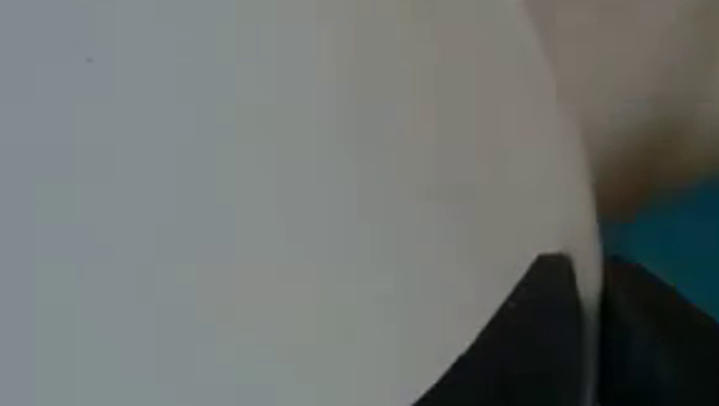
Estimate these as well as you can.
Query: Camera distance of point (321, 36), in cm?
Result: around 14.9 centimeters
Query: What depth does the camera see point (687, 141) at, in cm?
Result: around 24.5 centimeters
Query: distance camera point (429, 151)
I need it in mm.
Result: around 145 millimeters
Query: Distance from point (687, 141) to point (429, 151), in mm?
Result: around 136 millimeters
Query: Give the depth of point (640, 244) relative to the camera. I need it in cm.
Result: around 23.8 centimeters
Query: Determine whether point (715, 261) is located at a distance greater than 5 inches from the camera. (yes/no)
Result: yes
